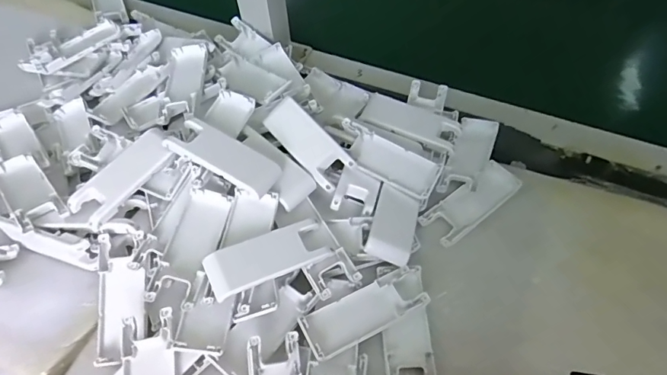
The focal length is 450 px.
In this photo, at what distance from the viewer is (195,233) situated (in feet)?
1.264

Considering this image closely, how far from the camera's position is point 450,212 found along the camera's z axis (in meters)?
0.430

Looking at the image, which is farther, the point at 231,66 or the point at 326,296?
the point at 231,66

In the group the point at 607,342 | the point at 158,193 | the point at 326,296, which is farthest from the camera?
the point at 607,342

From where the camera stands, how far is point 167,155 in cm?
40.6

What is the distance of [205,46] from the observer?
1.592ft

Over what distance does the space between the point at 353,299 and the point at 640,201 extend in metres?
0.299

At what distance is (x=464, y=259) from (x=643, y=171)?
222 mm

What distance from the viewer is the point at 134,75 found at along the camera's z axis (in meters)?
0.499

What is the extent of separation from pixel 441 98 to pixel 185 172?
27.2 cm

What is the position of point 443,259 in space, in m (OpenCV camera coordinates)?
(0.099, 0.065, 0.410)

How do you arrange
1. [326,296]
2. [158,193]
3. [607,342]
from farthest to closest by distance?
1. [607,342]
2. [158,193]
3. [326,296]

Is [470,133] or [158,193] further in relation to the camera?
[470,133]

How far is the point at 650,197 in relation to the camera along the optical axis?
1.482ft

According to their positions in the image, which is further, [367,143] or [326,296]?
[367,143]

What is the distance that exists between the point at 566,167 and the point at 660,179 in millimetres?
97

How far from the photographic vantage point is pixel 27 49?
1.858ft

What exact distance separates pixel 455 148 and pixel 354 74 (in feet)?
0.532

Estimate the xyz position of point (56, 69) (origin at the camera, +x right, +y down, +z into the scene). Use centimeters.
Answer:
(-32.3, -13.7, 53.0)

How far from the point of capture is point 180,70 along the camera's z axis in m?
0.477

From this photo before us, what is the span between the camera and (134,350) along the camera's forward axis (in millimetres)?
348

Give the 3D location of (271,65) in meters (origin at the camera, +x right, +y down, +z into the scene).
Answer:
(-0.069, -0.134, 0.502)

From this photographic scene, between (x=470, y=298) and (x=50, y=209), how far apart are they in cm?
38.0
